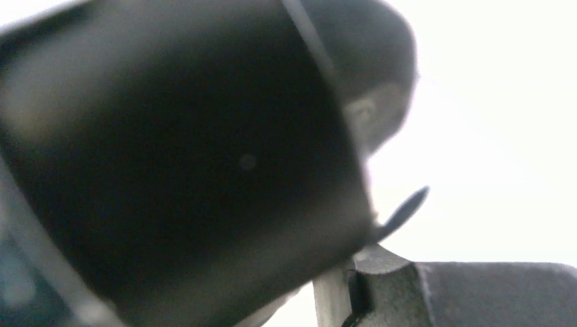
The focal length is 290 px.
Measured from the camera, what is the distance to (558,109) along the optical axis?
0.185 m

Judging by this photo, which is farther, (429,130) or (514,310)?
(429,130)

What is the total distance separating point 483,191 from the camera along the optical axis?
0.193 m

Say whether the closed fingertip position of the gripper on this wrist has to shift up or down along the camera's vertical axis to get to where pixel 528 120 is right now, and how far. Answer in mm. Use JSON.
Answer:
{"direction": "up", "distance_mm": 45}

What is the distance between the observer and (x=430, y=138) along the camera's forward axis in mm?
209

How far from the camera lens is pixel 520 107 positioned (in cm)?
19.2

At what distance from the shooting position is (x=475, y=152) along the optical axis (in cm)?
19.8

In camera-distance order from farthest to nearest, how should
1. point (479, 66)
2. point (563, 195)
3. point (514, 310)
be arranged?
point (479, 66)
point (563, 195)
point (514, 310)

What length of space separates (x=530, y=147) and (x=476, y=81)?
0.182 feet

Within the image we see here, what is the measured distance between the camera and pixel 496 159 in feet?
0.634

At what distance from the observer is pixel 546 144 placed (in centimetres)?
18.4

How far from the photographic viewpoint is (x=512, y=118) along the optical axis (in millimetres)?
193

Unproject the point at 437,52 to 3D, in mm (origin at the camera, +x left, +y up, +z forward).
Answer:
(-107, 81, 214)

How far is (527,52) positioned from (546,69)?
0.016 m

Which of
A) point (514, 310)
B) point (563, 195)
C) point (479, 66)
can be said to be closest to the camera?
point (514, 310)

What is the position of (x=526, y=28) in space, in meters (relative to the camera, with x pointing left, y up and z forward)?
(-0.160, 0.092, 0.198)

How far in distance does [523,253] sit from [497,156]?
63mm

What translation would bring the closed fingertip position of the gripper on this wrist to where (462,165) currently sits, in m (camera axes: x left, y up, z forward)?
(-0.119, 0.016, 0.050)

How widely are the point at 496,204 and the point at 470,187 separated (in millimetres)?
18

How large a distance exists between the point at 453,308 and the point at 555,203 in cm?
20.8

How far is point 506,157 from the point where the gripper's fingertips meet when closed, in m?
0.151

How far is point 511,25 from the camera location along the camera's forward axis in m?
0.201

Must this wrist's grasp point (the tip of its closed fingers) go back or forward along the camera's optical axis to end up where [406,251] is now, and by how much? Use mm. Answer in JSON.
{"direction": "forward", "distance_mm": 55}

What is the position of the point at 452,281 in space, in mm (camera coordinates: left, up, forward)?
(-18, -13, 32)

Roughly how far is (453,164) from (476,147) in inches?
0.73

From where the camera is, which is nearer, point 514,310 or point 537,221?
point 514,310
